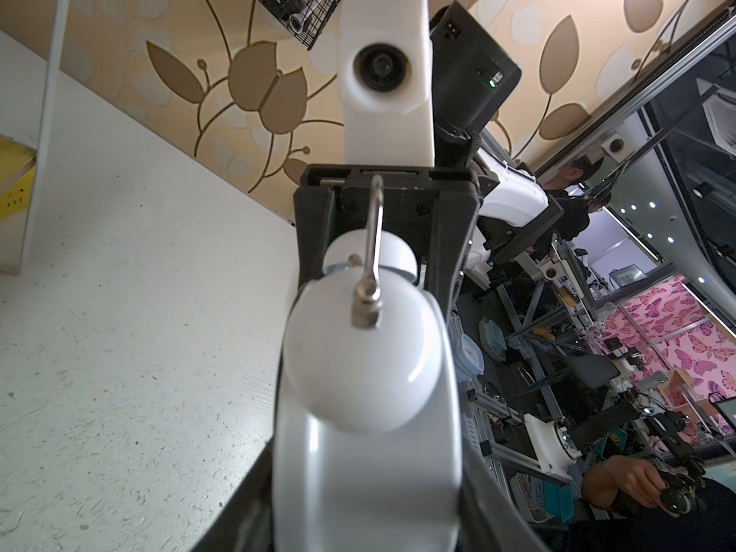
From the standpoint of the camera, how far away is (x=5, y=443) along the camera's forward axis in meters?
0.264

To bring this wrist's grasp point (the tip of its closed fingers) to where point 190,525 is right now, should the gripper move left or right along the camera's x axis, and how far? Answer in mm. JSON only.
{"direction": "left", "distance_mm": 183}

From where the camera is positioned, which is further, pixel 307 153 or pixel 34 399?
pixel 307 153

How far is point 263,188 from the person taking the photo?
740 millimetres

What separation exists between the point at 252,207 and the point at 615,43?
741 millimetres

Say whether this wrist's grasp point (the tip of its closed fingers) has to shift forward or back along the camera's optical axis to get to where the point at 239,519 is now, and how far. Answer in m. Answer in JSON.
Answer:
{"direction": "back", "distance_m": 0.033}

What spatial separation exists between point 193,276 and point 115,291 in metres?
0.099

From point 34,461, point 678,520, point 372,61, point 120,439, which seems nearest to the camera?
point 372,61

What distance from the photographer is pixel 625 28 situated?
538 mm

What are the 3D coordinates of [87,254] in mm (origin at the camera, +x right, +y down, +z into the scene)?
(-352, -25, 386)

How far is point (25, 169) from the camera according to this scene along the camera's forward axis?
9.60 inches

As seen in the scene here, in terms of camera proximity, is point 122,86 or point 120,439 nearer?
point 120,439

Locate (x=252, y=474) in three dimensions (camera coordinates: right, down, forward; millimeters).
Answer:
(-28, 45, 74)

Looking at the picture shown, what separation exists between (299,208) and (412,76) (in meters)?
0.074

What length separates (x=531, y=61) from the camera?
570 millimetres

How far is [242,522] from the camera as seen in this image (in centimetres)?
6.1

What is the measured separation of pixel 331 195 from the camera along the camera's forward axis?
15.2cm

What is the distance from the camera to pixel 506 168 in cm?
38.9

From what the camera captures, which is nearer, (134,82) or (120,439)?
(120,439)

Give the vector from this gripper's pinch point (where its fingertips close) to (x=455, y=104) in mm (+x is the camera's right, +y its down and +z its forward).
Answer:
(59, -160, 115)

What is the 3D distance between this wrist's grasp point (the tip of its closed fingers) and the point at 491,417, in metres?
0.885

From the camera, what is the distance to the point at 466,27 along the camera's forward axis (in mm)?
181

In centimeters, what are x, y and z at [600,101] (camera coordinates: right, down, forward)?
(46.8, -32.8, 61.6)

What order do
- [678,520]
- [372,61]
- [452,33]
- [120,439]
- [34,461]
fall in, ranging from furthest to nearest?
[678,520]
[120,439]
[34,461]
[452,33]
[372,61]

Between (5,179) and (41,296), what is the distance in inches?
6.54

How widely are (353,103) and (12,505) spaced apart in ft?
1.285

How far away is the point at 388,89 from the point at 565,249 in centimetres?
65.0
